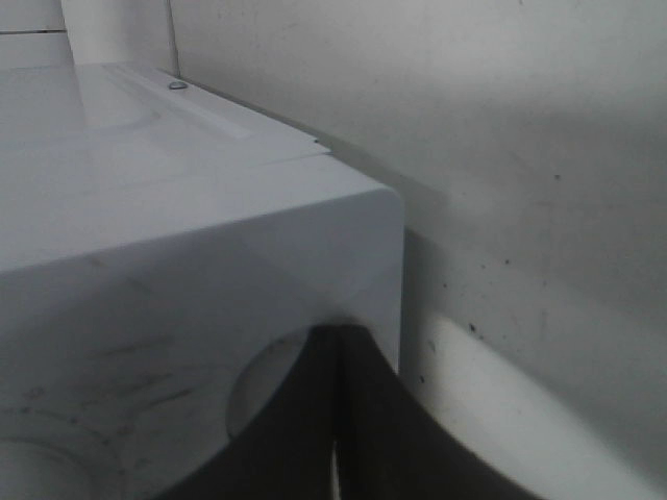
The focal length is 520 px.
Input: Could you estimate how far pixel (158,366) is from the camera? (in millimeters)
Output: 97 mm
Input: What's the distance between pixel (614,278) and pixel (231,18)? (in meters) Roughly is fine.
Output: 0.20 m
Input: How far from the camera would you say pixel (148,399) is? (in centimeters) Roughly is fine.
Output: 10 cm
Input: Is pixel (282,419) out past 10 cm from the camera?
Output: no
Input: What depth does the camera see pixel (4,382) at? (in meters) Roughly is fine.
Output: 0.08 m
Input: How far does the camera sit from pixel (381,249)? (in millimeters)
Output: 118 mm
